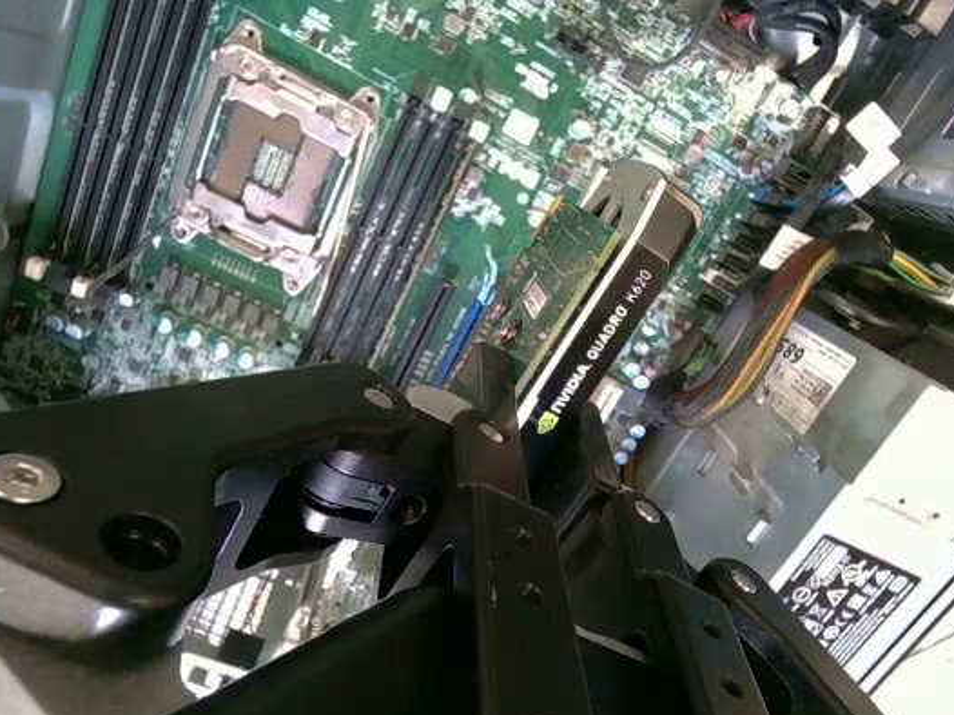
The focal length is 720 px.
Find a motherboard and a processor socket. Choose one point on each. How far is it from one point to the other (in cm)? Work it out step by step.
Motherboard: at (289, 182), depth: about 33.1 cm
Processor socket: at (276, 149), depth: about 32.6 cm
Difference across the image: about 1.4 cm
Depth difference = 33.1 - 32.6 = 0.5 cm
Distance = sqrt(difference across the image^2 + depth difference^2) = sqrt(1.4^2 + 0.5^2) = 1.5 cm
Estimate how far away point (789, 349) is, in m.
0.33
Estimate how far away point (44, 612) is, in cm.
6.1
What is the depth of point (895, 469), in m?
0.26
